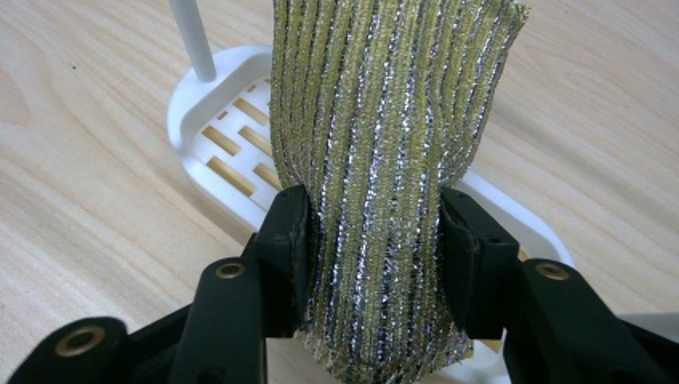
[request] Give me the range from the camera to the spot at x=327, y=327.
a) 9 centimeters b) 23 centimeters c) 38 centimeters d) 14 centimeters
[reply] a
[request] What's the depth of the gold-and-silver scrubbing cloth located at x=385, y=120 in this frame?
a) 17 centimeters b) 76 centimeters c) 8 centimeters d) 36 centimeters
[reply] c
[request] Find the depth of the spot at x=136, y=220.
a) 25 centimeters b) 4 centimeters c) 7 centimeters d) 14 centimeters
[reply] d
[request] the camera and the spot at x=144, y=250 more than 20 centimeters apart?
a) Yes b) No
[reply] b
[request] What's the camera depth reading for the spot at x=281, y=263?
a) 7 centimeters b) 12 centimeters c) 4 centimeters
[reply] a
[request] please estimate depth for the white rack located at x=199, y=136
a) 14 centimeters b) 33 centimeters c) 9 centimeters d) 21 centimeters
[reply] a
